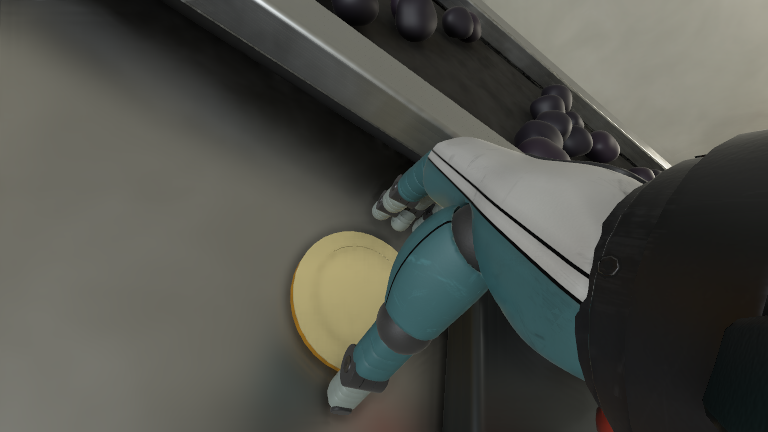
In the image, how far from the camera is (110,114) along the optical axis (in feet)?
0.566

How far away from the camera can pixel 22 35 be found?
170mm

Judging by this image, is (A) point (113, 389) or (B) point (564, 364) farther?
(A) point (113, 389)

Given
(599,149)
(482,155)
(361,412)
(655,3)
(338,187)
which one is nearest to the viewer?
(482,155)

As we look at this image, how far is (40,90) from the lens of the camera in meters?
0.160

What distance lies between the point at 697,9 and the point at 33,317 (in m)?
2.636

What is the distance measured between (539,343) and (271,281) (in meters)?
0.143

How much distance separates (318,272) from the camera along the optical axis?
182mm

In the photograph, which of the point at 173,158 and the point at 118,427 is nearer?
the point at 118,427

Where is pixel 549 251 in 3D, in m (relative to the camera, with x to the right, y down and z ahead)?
(0.033, 0.007, 0.060)

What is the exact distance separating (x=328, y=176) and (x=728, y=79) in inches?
109.07

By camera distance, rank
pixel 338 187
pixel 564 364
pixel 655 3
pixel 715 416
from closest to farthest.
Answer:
1. pixel 715 416
2. pixel 564 364
3. pixel 338 187
4. pixel 655 3

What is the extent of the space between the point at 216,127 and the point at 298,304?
133mm

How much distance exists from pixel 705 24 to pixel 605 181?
257.9 centimetres

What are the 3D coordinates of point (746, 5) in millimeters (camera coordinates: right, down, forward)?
(1896, -1101, 1583)

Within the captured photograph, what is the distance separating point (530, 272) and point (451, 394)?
15.2 centimetres

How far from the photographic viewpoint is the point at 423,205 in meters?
0.207

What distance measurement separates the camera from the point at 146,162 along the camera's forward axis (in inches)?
6.65

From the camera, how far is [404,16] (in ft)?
1.128

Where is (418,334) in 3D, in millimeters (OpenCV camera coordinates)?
(12, 40, 102)

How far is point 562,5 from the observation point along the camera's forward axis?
1.731m

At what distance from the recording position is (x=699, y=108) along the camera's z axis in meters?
1.970

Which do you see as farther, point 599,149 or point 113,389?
point 599,149
